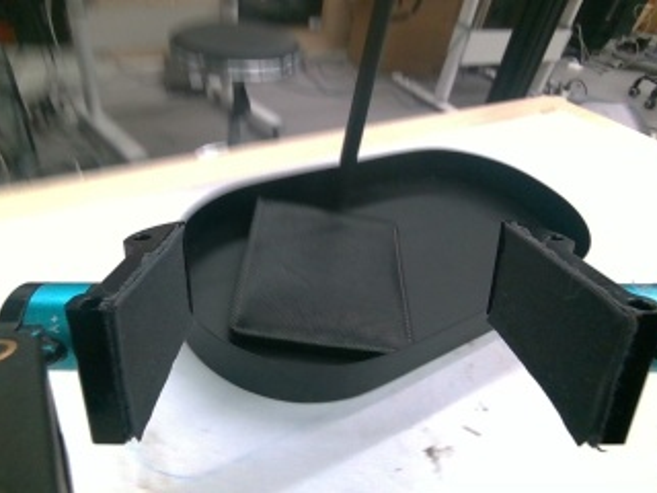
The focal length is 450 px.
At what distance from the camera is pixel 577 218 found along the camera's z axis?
0.33 meters

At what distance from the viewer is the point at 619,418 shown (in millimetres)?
76

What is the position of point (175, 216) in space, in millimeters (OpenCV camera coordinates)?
(-110, -21, 314)

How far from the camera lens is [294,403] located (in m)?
0.21

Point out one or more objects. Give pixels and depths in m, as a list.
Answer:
- tray (524, 202): 0.373 m

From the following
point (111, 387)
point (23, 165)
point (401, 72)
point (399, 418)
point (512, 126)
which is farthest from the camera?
point (401, 72)

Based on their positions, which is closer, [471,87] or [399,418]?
[399,418]

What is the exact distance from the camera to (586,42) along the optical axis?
11.060 ft

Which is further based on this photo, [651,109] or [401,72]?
[651,109]

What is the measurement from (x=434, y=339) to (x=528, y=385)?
64mm

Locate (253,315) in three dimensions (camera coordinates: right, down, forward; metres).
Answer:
(-0.041, 0.037, 0.241)

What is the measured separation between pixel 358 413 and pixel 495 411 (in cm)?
7.2

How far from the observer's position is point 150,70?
7.070 feet

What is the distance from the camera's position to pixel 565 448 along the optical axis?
221mm

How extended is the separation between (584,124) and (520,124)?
9.9cm

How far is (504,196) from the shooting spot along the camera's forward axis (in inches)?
15.06

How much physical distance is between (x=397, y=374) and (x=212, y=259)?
0.13 m

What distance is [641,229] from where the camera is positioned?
1.301 ft
